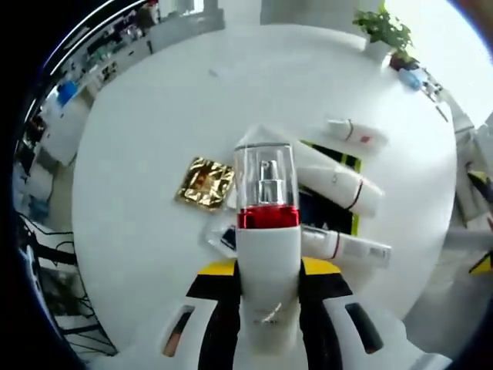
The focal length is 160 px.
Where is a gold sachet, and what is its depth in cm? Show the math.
Location: (205, 183)
Edge pixels: (196, 205), (217, 162)
Span in the image = √((217 - 196)² + (205 - 162)²) = 48 px
True span ≈ 5.9 cm
Distance from the camera = focal length · true span / span in the image = 160 · 5.9 / 48 = 19.7 cm
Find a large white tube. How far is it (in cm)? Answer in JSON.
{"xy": [330, 178], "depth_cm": 16.4}
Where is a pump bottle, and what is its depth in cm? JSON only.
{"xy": [267, 254], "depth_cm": 8.5}
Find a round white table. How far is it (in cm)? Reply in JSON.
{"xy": [146, 154], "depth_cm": 20.8}
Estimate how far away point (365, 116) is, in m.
0.256
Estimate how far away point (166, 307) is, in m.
0.130
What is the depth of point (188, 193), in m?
0.185
